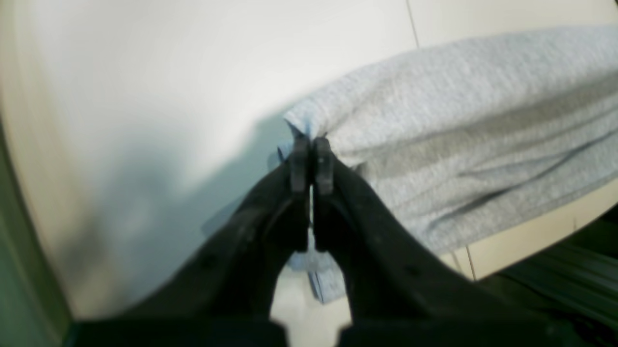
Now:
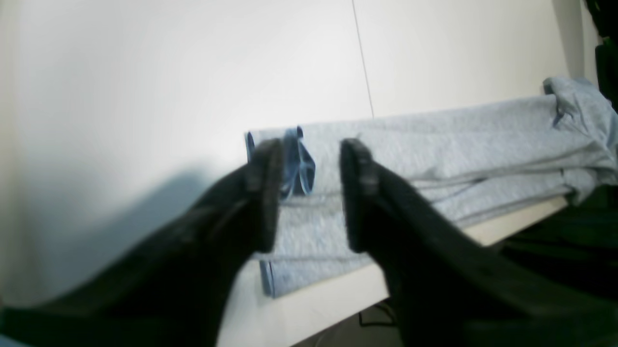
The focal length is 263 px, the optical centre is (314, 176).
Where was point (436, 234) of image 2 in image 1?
on the gripper
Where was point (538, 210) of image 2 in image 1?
out of view
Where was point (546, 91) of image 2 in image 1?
out of view
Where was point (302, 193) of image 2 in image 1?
hidden
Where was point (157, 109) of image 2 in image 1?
[181, 130]
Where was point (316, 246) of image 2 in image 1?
hidden
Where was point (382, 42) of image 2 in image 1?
out of view
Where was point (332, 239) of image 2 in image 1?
hidden
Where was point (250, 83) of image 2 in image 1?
[272, 82]
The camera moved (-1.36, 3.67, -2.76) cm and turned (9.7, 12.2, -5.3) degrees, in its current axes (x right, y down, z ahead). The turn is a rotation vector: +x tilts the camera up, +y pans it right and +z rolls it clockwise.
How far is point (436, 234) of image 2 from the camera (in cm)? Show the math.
Same point in image 1: it moves with the camera, so can't triangulate
Estimated depth ≈ 6.3 cm
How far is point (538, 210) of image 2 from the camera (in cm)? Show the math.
Same point in image 1: out of view, so can't triangulate
Estimated depth ≈ 36.2 cm
